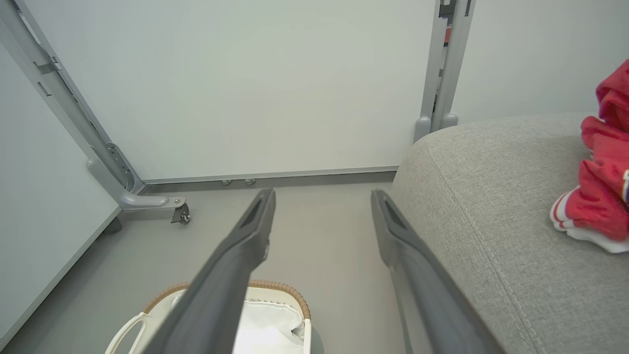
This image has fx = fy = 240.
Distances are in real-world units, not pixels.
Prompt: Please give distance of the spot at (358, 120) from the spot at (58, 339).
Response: 36.0 inches.

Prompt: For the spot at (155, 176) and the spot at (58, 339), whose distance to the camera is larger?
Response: The spot at (155, 176).

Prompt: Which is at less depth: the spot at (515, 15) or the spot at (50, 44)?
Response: The spot at (515, 15).

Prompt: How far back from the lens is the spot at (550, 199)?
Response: 9.1 inches.

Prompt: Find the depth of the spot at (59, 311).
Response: 22.7 inches.

